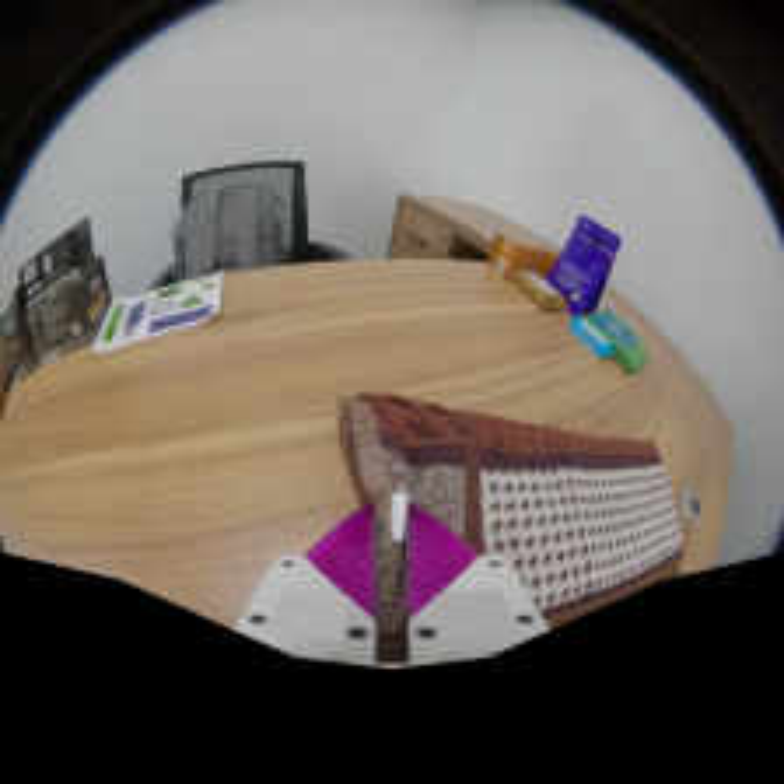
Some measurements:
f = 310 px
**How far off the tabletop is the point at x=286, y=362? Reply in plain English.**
It's 0.000 metres up.

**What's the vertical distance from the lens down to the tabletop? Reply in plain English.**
The camera is at 0.195 metres.

